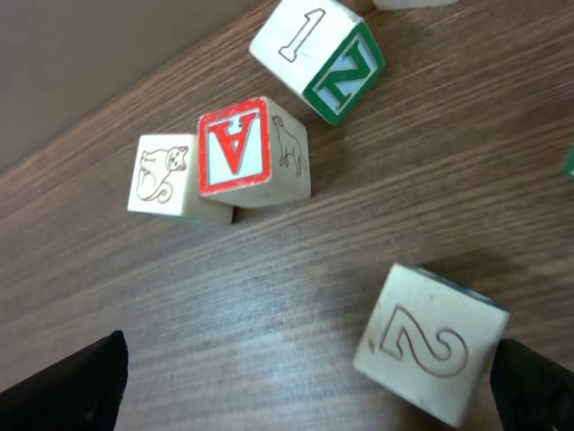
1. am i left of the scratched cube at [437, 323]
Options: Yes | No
Yes
